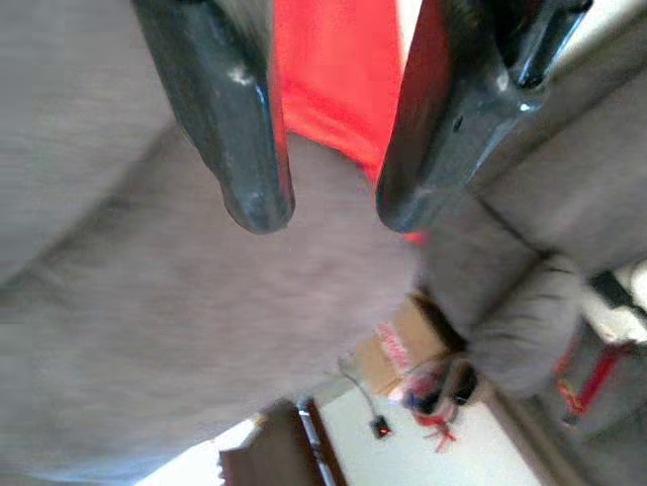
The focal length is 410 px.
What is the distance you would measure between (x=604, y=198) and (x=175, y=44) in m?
1.026

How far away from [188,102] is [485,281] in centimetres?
92.1

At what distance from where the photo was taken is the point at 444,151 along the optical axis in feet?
0.217

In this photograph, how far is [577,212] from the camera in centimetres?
88.0

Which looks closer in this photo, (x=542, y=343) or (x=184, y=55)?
(x=184, y=55)

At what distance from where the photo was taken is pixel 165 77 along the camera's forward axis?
62 millimetres

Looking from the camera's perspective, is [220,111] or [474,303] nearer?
[220,111]

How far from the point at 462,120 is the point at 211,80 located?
0.120 ft

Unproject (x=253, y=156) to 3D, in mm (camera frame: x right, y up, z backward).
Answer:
(-11, 13, -67)

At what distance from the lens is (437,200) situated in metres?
0.082

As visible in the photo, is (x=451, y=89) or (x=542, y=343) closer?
(x=451, y=89)

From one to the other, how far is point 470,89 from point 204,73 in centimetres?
3.7

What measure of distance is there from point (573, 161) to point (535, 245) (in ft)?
0.654

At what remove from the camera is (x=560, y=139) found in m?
0.898

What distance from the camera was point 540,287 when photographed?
879 millimetres

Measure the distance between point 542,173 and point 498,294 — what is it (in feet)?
0.920

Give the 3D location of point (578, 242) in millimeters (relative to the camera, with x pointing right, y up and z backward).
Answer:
(553, -8, -883)

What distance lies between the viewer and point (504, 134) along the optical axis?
62 mm

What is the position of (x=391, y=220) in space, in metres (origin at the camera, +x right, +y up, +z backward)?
(0.017, 0.005, -0.100)

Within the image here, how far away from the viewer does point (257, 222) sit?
9.1cm

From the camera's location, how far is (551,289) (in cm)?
87.7
